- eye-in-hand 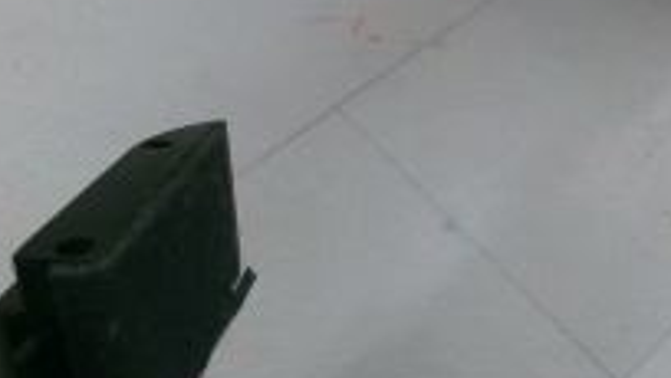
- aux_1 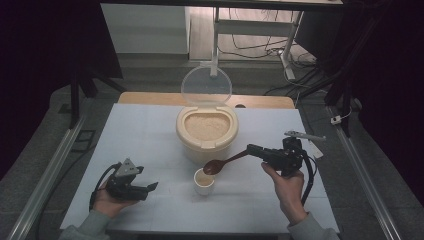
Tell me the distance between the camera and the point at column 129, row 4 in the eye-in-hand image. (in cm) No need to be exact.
20 centimetres
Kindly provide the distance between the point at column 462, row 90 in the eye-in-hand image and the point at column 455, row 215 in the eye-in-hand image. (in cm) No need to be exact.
4 centimetres
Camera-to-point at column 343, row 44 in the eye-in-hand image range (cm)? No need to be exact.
19 centimetres
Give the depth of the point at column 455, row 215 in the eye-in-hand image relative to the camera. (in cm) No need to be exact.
16 centimetres
